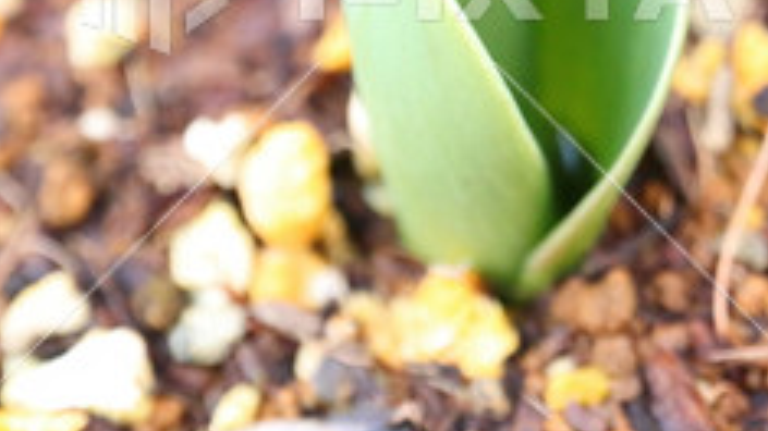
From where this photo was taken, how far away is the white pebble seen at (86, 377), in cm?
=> The camera is 21.9cm from the white pebble seen at (86, 377).
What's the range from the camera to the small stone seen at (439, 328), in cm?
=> It's about 21.9cm away.
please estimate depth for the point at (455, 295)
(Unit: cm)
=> Maybe 22.0cm.
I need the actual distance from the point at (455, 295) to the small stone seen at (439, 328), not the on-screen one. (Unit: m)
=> Estimated: 0.003m.
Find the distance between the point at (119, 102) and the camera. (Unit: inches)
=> I'd estimate 9.6in.
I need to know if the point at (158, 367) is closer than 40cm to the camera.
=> yes
